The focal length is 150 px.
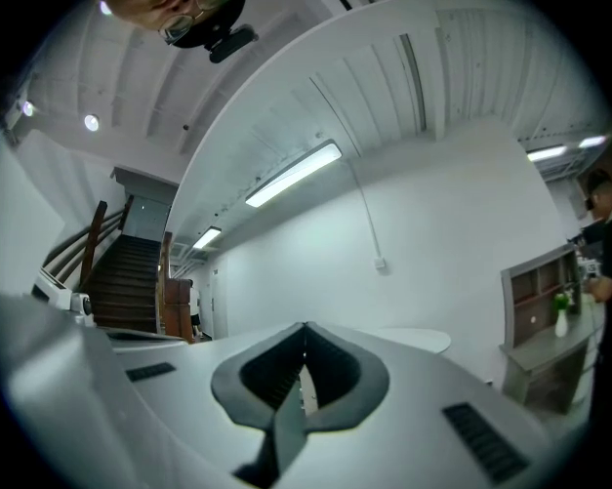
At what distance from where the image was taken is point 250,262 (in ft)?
8.324

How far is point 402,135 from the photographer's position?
1407 millimetres

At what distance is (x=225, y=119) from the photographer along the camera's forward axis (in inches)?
37.38

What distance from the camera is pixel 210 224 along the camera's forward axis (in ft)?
8.864

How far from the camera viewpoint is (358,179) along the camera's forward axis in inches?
66.13

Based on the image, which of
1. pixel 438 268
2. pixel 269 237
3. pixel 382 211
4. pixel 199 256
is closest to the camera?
pixel 438 268

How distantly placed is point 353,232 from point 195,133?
4.814 metres

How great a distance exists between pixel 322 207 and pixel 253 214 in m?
1.456

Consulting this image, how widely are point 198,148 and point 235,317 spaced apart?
2.779 meters

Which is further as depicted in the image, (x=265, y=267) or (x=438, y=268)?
(x=265, y=267)

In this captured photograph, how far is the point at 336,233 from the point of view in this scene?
1.712 m

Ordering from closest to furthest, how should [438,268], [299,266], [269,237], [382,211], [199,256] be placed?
1. [438,268]
2. [382,211]
3. [299,266]
4. [269,237]
5. [199,256]

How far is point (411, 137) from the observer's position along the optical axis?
1371mm

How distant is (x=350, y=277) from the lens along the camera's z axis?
1511mm

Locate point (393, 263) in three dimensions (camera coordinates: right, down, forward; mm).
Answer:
(852, 176, 1299)

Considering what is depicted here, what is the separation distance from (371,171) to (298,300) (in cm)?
185.4

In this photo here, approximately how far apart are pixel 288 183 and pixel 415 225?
4.598ft

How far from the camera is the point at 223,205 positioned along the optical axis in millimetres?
2241

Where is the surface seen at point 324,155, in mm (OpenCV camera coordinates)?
(175, -842, 1274)

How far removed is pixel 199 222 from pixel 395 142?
3.466m

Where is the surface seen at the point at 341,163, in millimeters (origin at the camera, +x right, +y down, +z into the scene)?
(479, -1111, 1851)

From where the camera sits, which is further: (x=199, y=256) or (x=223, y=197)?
(x=199, y=256)

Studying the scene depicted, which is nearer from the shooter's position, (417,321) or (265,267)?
(417,321)
